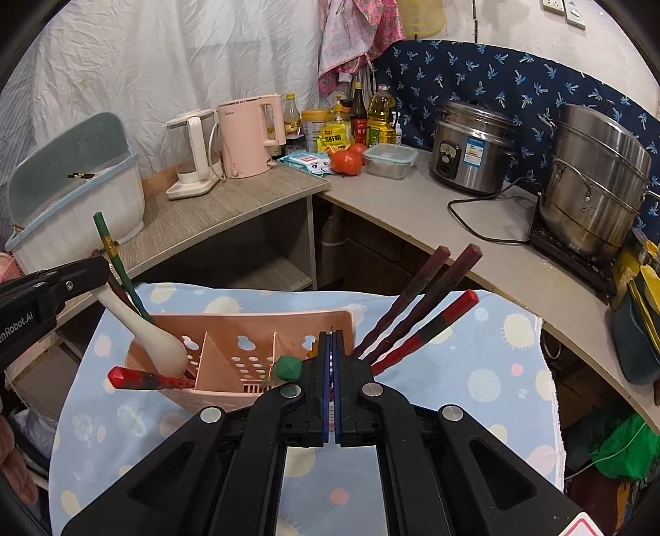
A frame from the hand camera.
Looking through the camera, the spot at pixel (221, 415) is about 62 mm away.
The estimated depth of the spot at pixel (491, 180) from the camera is 595 mm.
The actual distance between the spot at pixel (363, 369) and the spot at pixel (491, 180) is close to 742 mm.
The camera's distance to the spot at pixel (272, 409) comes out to 67 mm.
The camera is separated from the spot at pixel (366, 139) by 839 mm.
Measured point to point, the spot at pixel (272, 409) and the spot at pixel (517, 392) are 328 mm apart.
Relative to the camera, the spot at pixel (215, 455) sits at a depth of 51 mm.
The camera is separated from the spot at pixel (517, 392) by 240 mm.
